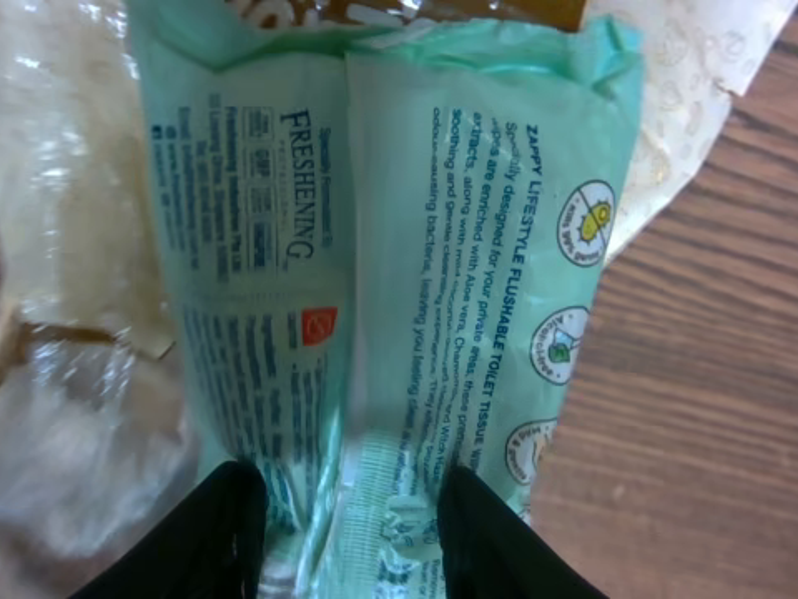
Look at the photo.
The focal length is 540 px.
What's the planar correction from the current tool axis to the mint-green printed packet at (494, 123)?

Right 0.025 m, then up 0.060 m.

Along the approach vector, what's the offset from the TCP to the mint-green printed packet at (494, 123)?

0.019 m.

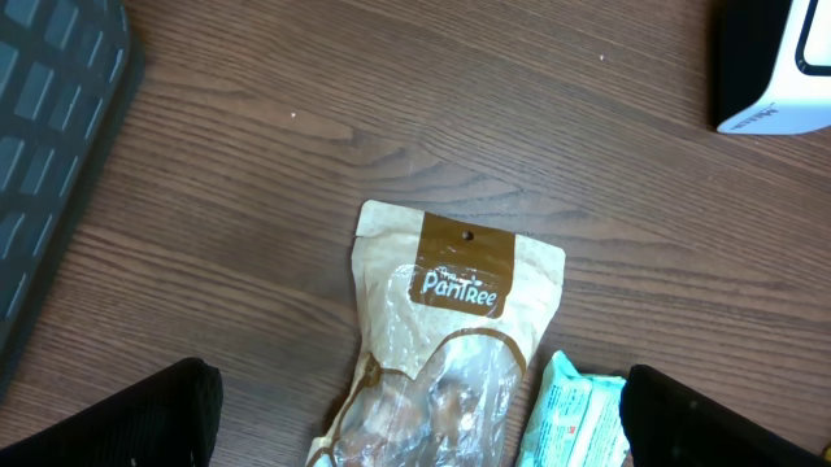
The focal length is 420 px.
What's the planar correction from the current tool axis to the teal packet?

Right 0.110 m, then down 0.182 m.

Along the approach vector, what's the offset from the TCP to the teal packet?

0.127 m.

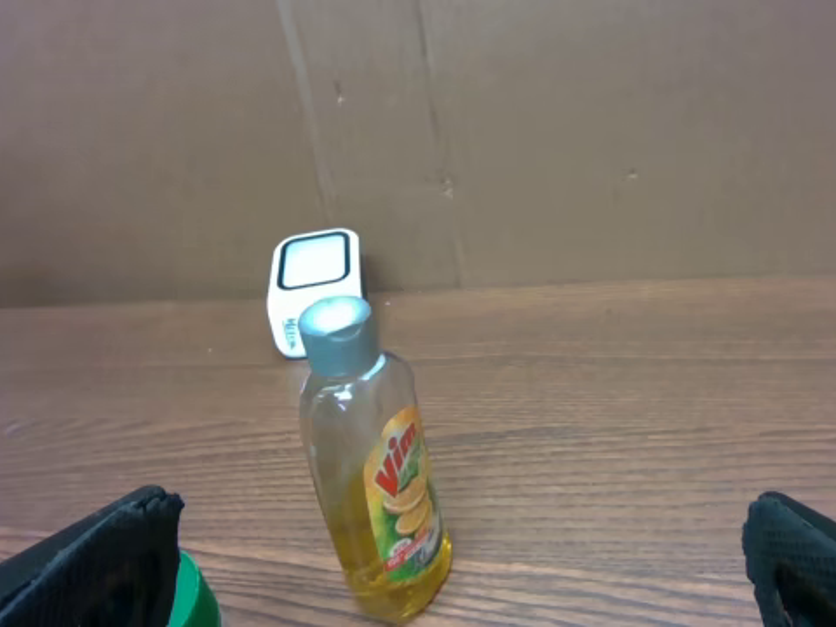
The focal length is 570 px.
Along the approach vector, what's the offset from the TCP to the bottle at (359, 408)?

0.129 m.

